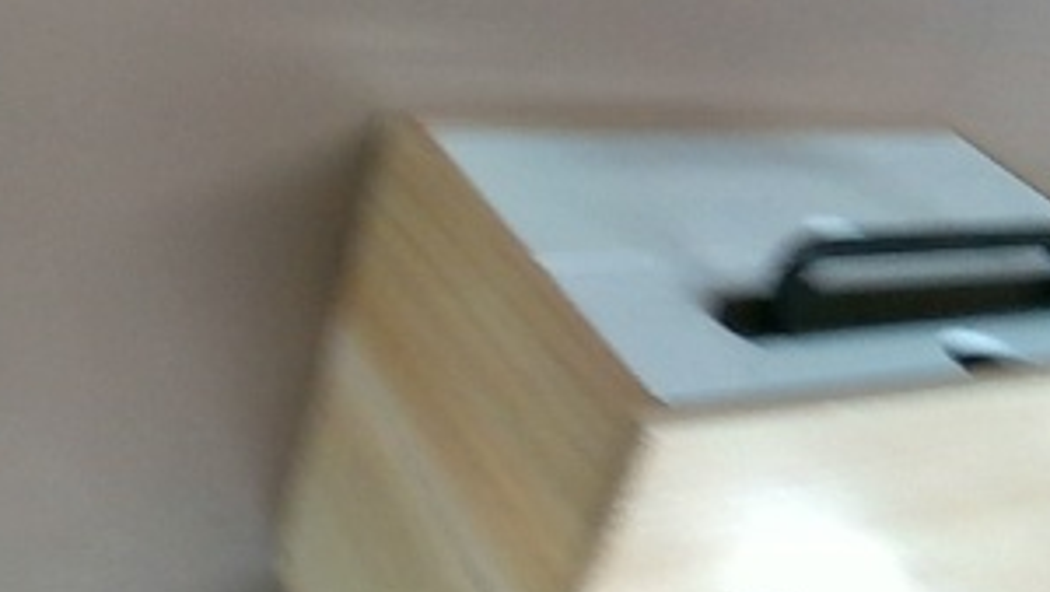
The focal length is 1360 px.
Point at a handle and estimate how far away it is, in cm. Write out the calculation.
Position in the image: (915, 278)
Endpoints: (900, 228), (907, 322)
Apparent size = √((907 - 900)² + (322 - 228)²) = 94 px
True size ≈ 3.7 cm
Distance = focal length · true size / apparent size = 1360 · 3.7 / 94 = 53.5 cm
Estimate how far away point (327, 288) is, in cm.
60.9
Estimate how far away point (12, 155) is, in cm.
51.2
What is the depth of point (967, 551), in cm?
53.6
